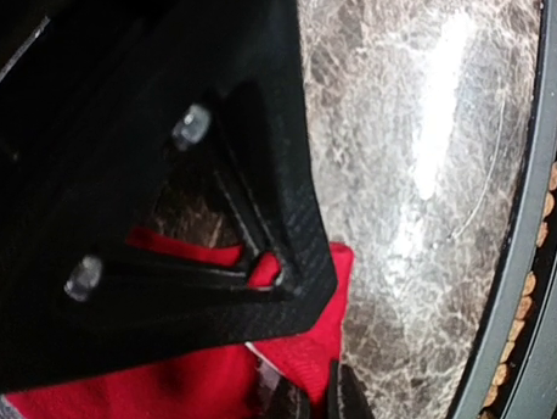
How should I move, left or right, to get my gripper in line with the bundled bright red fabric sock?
left

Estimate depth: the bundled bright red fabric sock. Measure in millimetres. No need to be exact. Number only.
93

